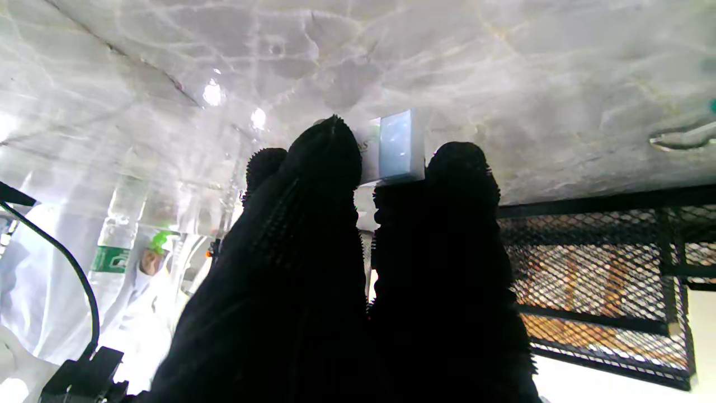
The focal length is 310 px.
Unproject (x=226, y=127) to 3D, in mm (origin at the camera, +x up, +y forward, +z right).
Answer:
(37, 147, -59)

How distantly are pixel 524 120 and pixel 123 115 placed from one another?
0.578 feet

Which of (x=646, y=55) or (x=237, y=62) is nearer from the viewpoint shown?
(x=646, y=55)

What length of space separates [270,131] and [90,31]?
0.069 meters

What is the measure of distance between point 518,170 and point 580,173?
0.027m

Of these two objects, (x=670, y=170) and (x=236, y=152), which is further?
(x=236, y=152)

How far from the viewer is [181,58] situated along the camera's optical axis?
9.9cm

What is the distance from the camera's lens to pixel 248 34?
8.6 centimetres

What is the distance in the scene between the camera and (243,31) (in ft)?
0.277

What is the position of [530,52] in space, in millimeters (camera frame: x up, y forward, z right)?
(40, 79, 47)

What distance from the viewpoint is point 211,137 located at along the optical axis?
0.160 m

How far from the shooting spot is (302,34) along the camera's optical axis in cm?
8.3

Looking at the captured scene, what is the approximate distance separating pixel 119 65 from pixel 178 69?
2.3cm

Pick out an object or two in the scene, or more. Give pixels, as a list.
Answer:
- eraser (394, 146)

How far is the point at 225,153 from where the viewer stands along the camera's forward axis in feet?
0.593

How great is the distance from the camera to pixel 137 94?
0.410 ft

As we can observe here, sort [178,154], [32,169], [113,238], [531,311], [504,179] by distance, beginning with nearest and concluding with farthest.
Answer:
1. [504,179]
2. [178,154]
3. [531,311]
4. [32,169]
5. [113,238]

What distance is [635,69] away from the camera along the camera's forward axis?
0.259 feet
